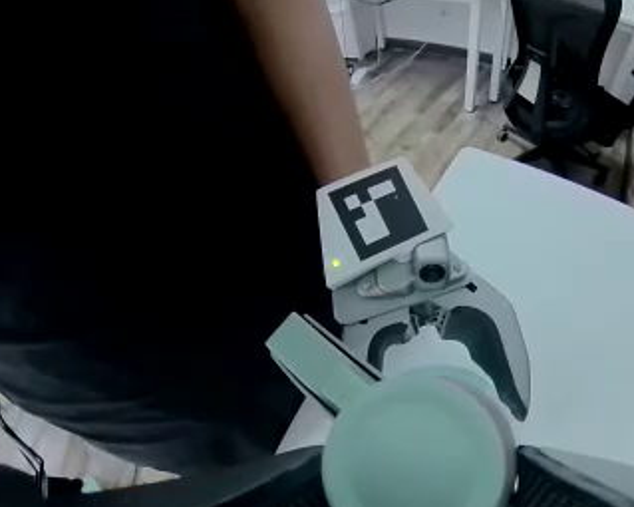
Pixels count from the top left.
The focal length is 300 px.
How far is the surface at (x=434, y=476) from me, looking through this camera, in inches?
2.2
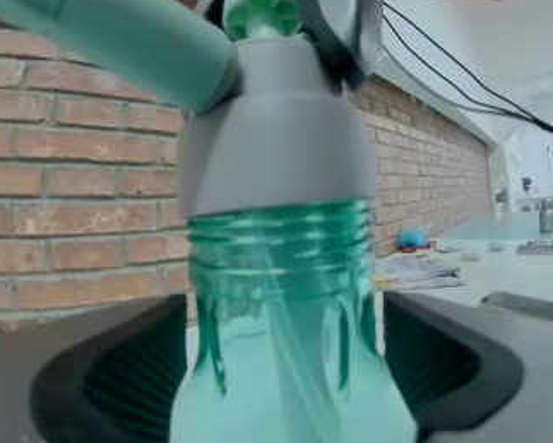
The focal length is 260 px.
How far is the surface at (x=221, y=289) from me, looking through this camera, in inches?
2.8
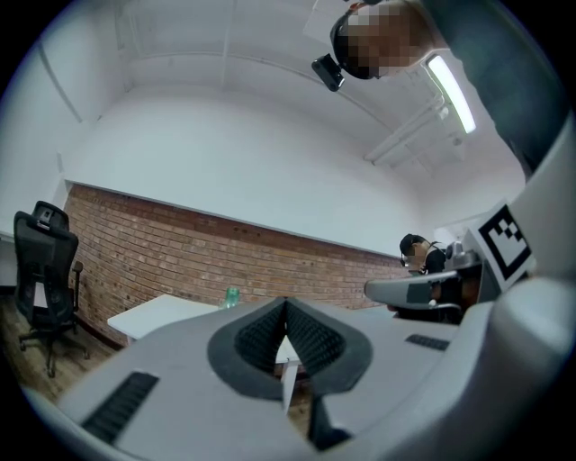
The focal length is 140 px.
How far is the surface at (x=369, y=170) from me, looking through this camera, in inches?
65.3
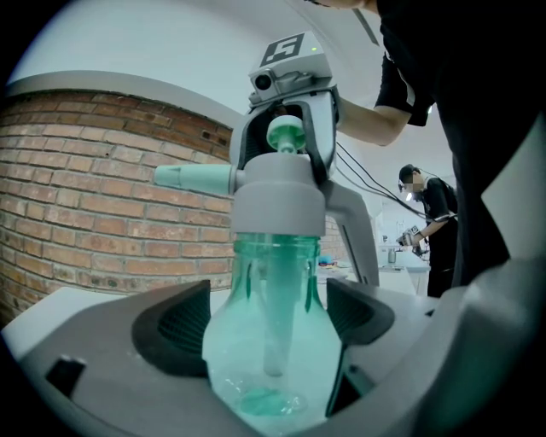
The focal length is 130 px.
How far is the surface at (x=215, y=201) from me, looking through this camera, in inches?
18.6
